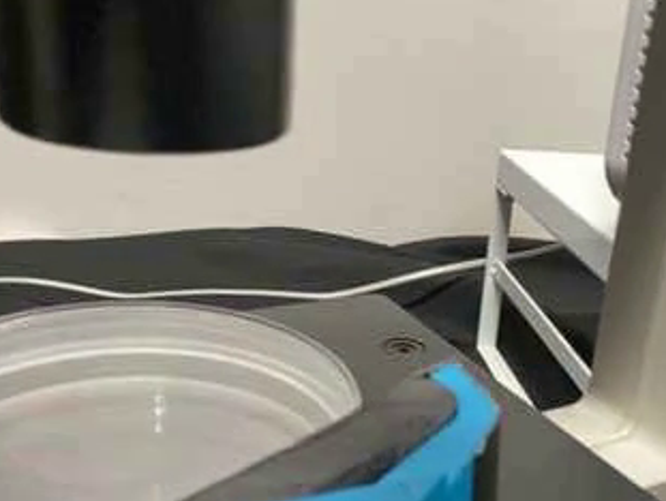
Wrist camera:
Question: Is it more than 50 centimetres from the camera to the spot at (521,422)? Write 1 for yes and 0 for no.
Answer: 0

Question: Is it more than 170 centimetres from the camera to the spot at (217,183)? Write 1 for yes and 0 for no.
Answer: 0

Question: Is it more than 9 centimetres from the camera to the spot at (108,142)? Write 1 for yes and 0 for no.
Answer: 1

